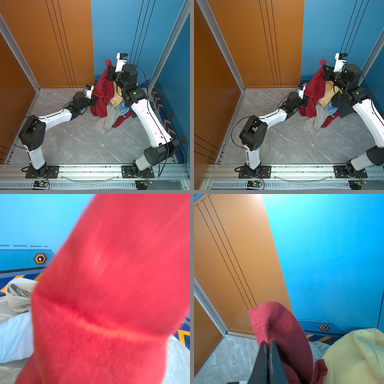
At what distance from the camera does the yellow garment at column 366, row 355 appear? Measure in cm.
About 34 centimetres
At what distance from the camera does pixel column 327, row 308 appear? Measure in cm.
About 49 centimetres
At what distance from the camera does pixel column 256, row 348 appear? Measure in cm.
About 64 centimetres
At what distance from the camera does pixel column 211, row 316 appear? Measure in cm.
About 71 centimetres
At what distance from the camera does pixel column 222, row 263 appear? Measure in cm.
About 48 centimetres
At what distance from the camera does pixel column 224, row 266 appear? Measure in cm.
About 49 centimetres
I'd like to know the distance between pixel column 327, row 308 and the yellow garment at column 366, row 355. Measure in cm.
About 19 centimetres
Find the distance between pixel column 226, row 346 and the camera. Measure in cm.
About 69 centimetres
